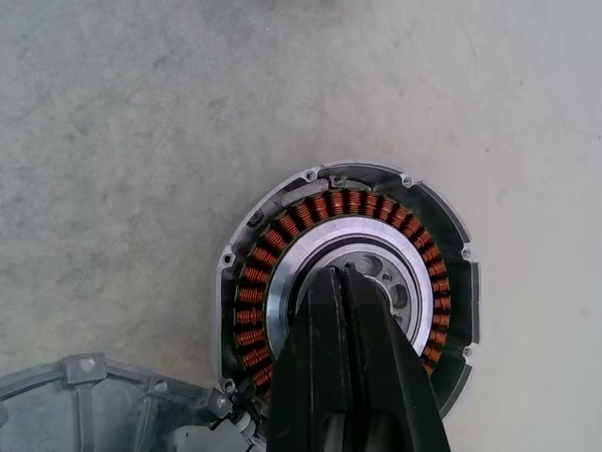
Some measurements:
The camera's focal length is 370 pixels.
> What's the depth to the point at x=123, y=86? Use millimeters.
It's about 115 mm away.
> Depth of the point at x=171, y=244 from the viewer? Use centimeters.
Around 11.8 cm.
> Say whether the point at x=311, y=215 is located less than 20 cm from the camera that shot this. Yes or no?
yes
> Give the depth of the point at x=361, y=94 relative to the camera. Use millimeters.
I'd estimate 146 mm.
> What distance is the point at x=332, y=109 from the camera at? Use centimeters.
Its depth is about 14.1 cm.
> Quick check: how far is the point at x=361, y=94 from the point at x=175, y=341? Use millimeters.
I get 113 mm.
